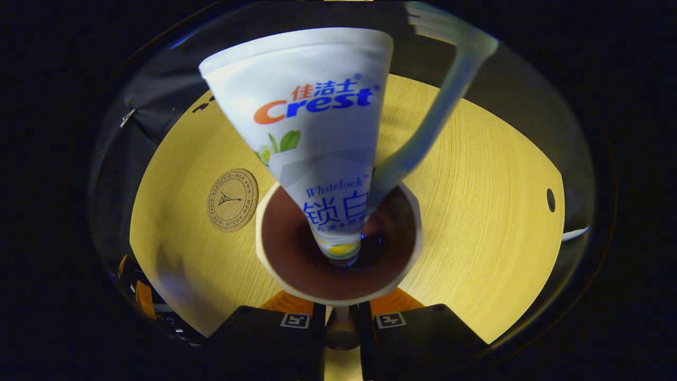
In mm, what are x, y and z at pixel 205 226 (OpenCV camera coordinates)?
(-193, 51, 186)

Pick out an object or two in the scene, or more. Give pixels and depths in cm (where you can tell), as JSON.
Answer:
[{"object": "round cork disc", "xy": [232, 200], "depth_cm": 19.4}, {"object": "toothpaste", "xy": [317, 133], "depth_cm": 4.4}, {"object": "cup", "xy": [338, 296]}, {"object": "toothbrush", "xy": [422, 133]}]

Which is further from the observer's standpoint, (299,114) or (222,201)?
(222,201)

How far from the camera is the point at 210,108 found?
28.3 cm

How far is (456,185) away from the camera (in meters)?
0.172

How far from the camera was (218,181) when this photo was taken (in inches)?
8.10

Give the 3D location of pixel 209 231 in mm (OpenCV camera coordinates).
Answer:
(-182, 58, 184)

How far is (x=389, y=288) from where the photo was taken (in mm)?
74

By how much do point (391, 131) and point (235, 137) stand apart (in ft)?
0.797

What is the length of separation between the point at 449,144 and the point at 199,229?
15.20 inches

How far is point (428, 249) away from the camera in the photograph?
154 millimetres

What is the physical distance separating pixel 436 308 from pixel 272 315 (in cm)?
8.7

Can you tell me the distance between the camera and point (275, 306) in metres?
0.074

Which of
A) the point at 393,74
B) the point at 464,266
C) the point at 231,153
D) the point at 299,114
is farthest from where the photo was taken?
the point at 393,74

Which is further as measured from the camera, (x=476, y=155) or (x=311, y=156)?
(x=476, y=155)

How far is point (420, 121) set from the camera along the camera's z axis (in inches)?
8.10

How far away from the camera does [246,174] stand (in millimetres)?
203

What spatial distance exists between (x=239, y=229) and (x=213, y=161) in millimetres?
146
